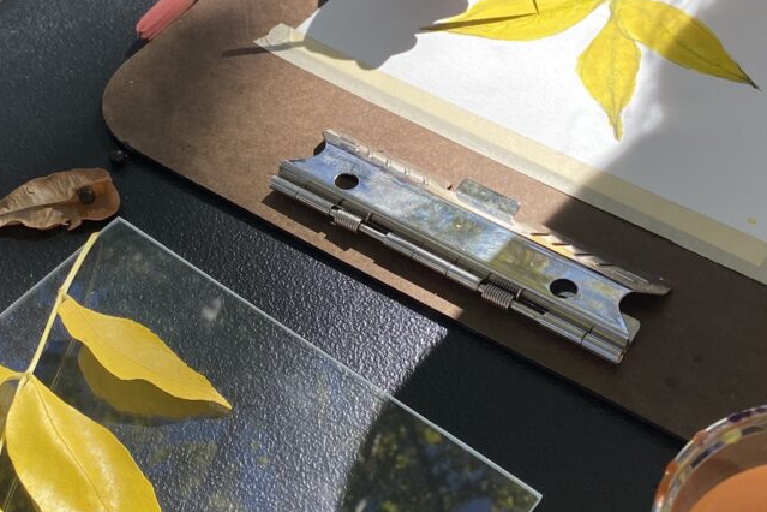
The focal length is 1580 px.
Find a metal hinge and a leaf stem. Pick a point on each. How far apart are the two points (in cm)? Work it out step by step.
Metal hinge: pixel (471, 242), depth ≈ 55.1 cm
Leaf stem: pixel (35, 362), depth ≈ 54.2 cm
Gap across the image ≈ 15.6 cm
Depth gap = 55.1 - 54.2 = 0.9 cm
Straight-line distance = √(gap across the image² + depth gap²) = √(15.6² + 0.9²) = 15.6 cm
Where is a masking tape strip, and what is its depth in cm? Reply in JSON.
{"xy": [557, 167], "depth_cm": 58.5}
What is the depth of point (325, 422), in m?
0.53
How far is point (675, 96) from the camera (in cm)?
60.3
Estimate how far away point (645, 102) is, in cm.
60.2
